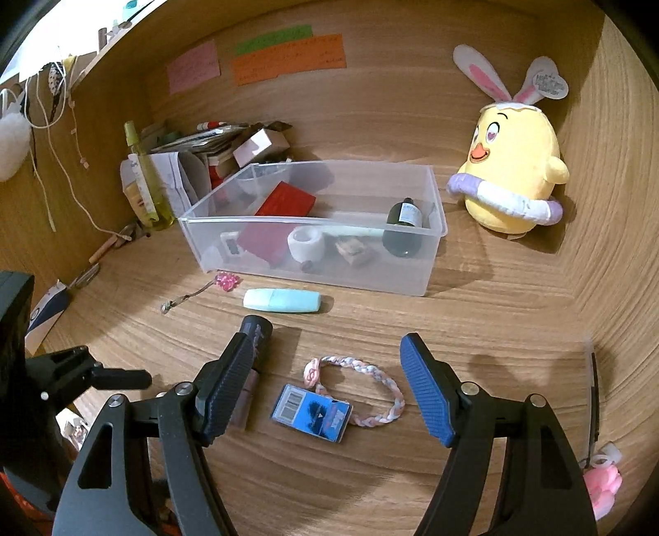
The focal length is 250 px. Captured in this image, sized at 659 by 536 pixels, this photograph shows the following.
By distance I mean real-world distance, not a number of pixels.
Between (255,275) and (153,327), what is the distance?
0.441ft

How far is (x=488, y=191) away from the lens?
219mm

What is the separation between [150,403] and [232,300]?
0.619ft

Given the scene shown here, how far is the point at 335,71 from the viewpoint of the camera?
31.4 cm

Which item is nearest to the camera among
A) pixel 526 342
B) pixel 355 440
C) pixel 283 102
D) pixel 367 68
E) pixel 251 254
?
pixel 355 440

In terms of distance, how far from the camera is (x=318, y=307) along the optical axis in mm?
223

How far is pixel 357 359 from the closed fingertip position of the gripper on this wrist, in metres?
0.07

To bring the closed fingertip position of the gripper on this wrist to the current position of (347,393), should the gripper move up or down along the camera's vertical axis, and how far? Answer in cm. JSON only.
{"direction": "down", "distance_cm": 4.8}

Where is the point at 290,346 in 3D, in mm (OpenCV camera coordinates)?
(-28, 60, 203)

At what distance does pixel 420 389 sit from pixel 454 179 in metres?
0.28

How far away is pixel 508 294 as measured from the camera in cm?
21.0

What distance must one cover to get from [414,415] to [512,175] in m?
0.26

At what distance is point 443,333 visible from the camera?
19.2 cm

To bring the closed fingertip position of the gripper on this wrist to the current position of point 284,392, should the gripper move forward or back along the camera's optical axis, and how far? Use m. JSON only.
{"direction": "forward", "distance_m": 0.032}

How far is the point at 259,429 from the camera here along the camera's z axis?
149 millimetres

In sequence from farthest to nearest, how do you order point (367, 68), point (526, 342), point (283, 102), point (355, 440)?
point (283, 102) > point (367, 68) > point (526, 342) > point (355, 440)

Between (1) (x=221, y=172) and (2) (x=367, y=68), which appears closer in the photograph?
(2) (x=367, y=68)

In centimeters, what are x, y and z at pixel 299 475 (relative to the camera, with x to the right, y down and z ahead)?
(-1.6, 12.7, 12.3)

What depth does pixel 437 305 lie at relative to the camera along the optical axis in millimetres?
215

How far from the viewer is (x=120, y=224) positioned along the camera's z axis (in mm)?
425

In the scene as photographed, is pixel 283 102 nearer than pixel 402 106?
No

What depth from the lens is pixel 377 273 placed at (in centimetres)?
22.1

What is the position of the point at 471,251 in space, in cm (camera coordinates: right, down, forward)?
(17.4, -2.6, 26.6)

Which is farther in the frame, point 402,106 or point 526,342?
point 402,106

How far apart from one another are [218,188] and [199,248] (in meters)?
0.08

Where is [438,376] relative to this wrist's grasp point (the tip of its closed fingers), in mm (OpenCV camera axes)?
(40, 1, -49)

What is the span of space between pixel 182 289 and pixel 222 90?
39.0 cm
